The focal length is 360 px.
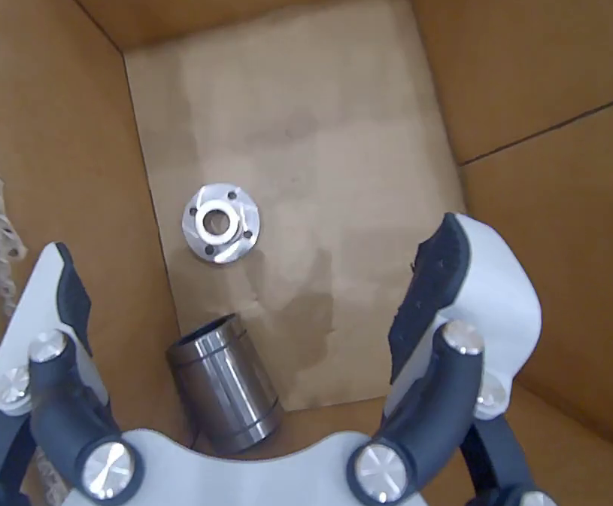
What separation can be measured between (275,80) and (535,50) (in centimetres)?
15.4

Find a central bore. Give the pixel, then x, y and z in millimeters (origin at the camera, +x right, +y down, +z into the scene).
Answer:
(220,221), at (-62, -22, 245)

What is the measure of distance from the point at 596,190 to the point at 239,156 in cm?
19.4

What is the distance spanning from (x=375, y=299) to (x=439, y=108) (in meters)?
0.14

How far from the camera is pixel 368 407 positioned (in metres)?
0.26

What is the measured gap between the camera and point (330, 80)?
24.5 cm

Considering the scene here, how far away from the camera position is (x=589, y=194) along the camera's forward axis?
0.15 meters

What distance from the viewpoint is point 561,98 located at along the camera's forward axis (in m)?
0.15

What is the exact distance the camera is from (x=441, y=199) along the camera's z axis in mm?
252

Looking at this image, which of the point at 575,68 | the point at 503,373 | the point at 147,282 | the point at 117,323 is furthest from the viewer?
the point at 147,282

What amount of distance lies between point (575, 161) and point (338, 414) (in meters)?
0.20

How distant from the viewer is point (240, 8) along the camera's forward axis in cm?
22.6

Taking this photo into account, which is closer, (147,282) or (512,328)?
(512,328)

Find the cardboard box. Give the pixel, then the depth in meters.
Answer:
(543, 66), 0.155 meters

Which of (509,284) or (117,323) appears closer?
(509,284)

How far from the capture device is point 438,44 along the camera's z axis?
0.23m

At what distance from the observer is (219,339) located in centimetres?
20.8

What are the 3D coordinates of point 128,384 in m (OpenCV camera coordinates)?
(-0.089, 0.065, 0.172)

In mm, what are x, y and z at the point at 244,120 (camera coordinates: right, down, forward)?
(-45, -93, 243)
